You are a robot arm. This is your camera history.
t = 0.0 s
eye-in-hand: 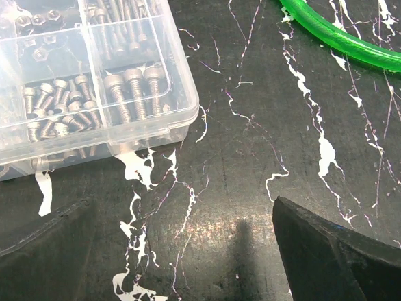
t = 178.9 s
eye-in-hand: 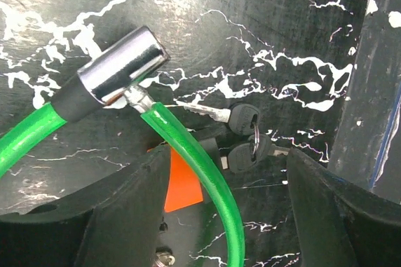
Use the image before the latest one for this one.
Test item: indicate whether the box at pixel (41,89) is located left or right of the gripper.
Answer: left
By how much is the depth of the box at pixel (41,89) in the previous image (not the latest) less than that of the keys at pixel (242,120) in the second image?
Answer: 5.2 centimeters
